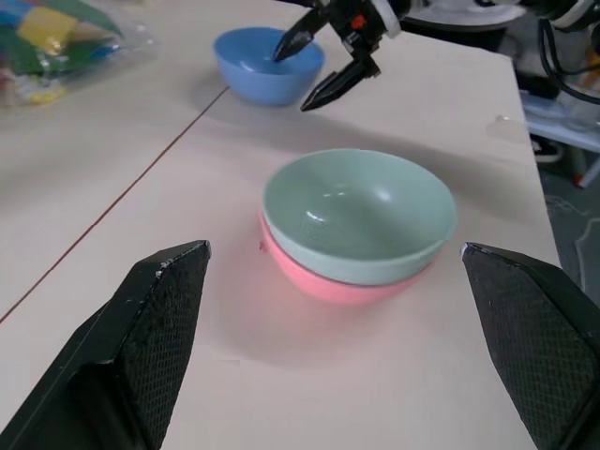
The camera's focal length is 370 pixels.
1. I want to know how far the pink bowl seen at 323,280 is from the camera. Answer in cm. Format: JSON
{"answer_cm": 21.3}
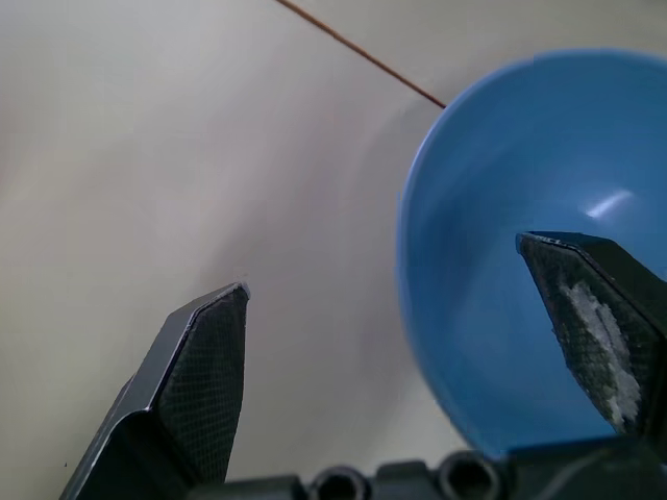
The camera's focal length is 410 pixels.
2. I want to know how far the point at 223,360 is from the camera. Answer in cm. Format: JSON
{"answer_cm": 8.4}
